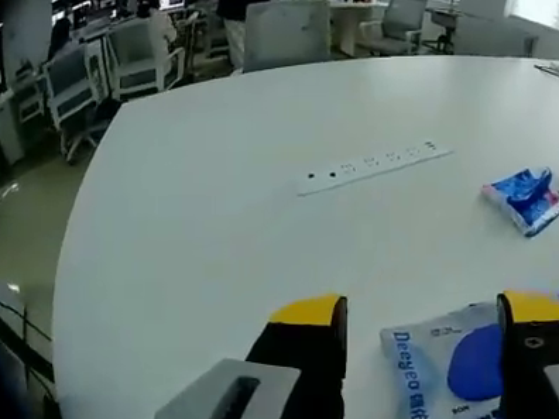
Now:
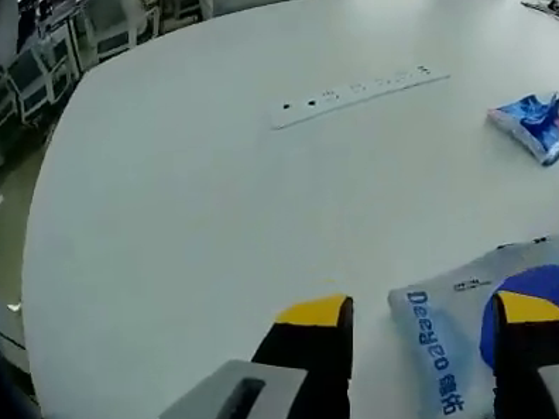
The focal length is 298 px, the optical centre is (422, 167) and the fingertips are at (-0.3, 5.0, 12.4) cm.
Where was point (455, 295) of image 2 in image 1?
[431, 338]
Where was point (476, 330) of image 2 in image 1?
[445, 365]
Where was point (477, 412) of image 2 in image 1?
out of view
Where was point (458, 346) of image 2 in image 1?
[429, 374]
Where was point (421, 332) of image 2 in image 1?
[401, 360]
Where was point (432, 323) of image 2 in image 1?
[411, 356]
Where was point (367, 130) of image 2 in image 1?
[377, 202]
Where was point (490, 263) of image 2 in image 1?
[463, 316]
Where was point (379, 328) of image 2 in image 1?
[371, 355]
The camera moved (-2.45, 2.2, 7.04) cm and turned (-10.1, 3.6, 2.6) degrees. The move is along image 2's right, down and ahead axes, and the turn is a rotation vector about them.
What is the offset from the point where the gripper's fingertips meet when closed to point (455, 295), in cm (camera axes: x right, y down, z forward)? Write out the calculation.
In image 1: (431, 338)
Lens distortion: large, but it mostly cancels out here
Corrected for the turn = (431, 338) rotated by (10.1, -3.6, -2.6) degrees = (418, 274)
Parallax in x = 418 - 455 = -37 px
Pixels from centre = 418 - 422 = -4 px
Depth = (focal length · move right - pixels from centre · move ahead) / parallax = (298 · (-2.45) - (-4) · 7.04) / (-37) = (-730.1 - (-28.16)) / (-37) = -701.94 / (-37) = 19.0 cm
Right of the camera ≈ 2.2 cm
Down from the camera ≈ 8.8 cm
Offset = (right, down, depth) - fingertips = (2.2, 8.8, 19.0) - (-0.3, 5.0, 12.4) = (2.5, 3.8, 6.6) cm
Would the fingertips close on that exact spot? no
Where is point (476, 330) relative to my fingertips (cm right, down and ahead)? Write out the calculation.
In image 1: (445, 365)
Lens distortion: large, but it mostly cancels out here
Corrected for the turn = (445, 365) rotated by (10.1, -3.6, -2.6) degrees = (432, 295)
Parallax in x = 432 - 476 = -44 px
Pixels from centre = 432 - 422 = 10 px
Depth = (focal length · move right - pixels from centre · move ahead) / parallax = (298 · (-2.45) - 10 · 7.04) / (-44) = (-730.1 - 70.4) / (-44) = -800.5 / (-44) = 18.2 cm
Right of the camera ≈ 3.7 cm
Down from the camera ≈ 11.4 cm
Offset = (right, down, depth) - fingertips = (3.7, 11.4, 18.2) - (-0.3, 5.0, 12.4) = (4.0, 6.4, 5.8) cm
Would the fingertips close on that exact spot? no
